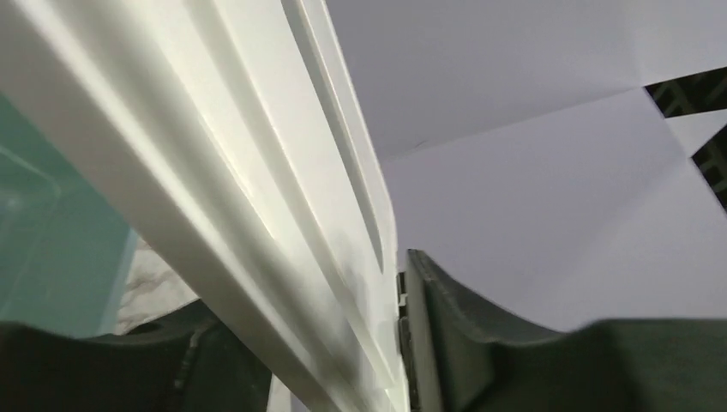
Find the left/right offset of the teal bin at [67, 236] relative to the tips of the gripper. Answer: 272 mm to the left.
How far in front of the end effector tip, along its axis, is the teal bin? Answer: 123 mm.
